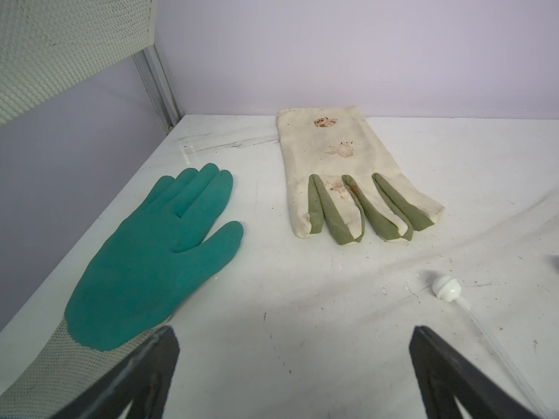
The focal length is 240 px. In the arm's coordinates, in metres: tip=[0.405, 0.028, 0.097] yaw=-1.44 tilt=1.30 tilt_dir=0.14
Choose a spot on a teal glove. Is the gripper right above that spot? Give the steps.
Teal glove: pixel (150, 265)
Going straight down, the gripper lands at: (304, 391)
Gap right in the image ≈ -0.125 m
Gap up in the image ≈ 0.077 m
Image right, in the arm's axes = (cos(yaw), sin(yaw)) = (cos(-1.44), sin(-1.44)) = (0.130, -0.991)
Image up, in the arm's axes = (-sin(yaw), cos(yaw)) = (0.991, 0.130)
Move = gap right * image right + gap up * image up = -0.125 * (0.130, -0.991) + 0.077 * (0.991, 0.130) = (0.060, 0.134) m
New position = tip + move = (0.405, 0.028) + (0.060, 0.134) = (0.465, 0.162) m
Length of the move = sqrt(0.060^2 + 0.134^2) = 0.147 m
Lined up (within 0.02 m)? 0.147 >= 0.02, so no
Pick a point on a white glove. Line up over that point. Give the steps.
White glove: pixel (348, 182)
Going straight down, the gripper lands at: (304, 391)
Gap right in the image ≈ 0.054 m
Gap up in the image ≈ 0.176 m
Image right, in the arm's axes = (cos(yaw), sin(yaw)) = (cos(-1.44), sin(-1.44)) = (0.130, -0.991)
Image up, in the arm's axes = (-sin(yaw), cos(yaw)) = (0.991, 0.130)
Move = gap right * image right + gap up * image up = 0.054 * (0.130, -0.991) + 0.176 * (0.991, 0.130) = (0.181, -0.031) m
New position = tip + move = (0.405, 0.028) + (0.181, -0.031) = (0.586, -0.003) m
Length of the move = sqrt(0.181^2 + (-0.031)^2) = 0.184 m
Lined up before the move (within 0.02 m)? 0.184 >= 0.02, so no
